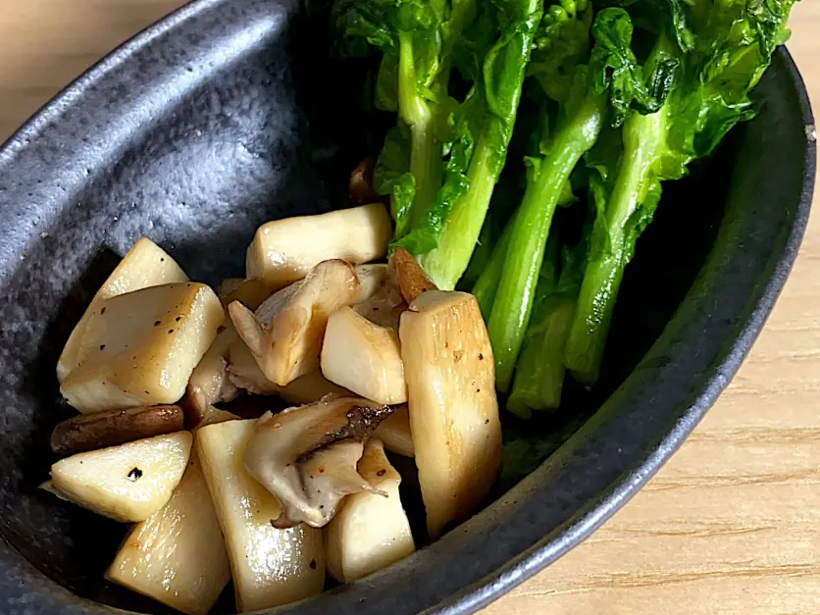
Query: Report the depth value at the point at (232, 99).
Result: 36.8 cm from the camera.
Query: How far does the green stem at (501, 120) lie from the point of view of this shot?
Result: It's roughly 33.6 cm from the lens.
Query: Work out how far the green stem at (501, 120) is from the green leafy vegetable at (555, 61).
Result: roughly 1.6 cm
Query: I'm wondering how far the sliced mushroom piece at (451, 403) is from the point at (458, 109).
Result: ~7.4 cm
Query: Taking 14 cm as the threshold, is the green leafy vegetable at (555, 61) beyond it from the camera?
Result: yes
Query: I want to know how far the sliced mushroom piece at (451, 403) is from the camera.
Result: 29.7 cm or so.
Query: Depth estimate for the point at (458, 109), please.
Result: About 34.3 cm from the camera.
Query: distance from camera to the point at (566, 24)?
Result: Depth: 33.5 cm.
